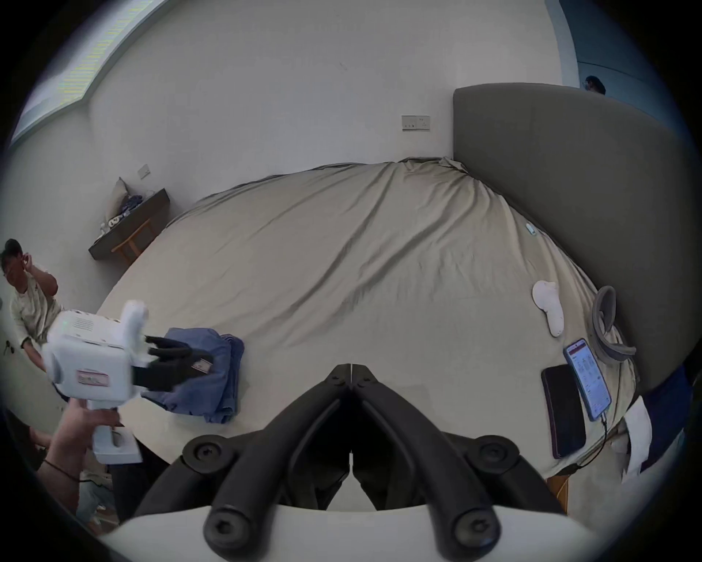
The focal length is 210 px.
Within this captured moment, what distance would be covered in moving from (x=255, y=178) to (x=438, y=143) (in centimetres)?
126.9

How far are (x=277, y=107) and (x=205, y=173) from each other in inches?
29.45

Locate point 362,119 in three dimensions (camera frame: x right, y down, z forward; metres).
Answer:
(0.068, -0.980, 1.014)

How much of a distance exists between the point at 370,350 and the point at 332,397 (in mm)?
256

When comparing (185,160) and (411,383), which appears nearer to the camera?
(411,383)

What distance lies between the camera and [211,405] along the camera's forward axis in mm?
225

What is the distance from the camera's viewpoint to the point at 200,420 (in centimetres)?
24.4

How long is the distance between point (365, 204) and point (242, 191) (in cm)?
91.4

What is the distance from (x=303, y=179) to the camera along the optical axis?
108.6 cm

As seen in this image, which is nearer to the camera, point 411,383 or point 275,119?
point 411,383

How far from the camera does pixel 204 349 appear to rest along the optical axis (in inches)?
9.96

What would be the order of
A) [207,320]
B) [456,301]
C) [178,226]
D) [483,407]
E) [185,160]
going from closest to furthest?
1. [483,407]
2. [456,301]
3. [207,320]
4. [178,226]
5. [185,160]

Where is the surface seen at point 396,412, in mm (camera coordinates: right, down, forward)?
(17, 49, 67)

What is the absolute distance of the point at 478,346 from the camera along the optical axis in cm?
29.6

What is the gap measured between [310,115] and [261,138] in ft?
1.164

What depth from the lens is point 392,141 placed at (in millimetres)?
1107

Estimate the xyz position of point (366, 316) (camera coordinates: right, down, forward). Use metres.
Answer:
(0.029, 0.064, 0.373)

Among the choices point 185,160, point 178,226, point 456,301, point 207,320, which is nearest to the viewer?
point 456,301

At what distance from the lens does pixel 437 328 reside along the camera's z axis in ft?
1.102

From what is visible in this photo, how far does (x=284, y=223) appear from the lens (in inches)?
27.27

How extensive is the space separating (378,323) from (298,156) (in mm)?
1274

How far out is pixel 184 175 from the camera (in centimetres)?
117.0
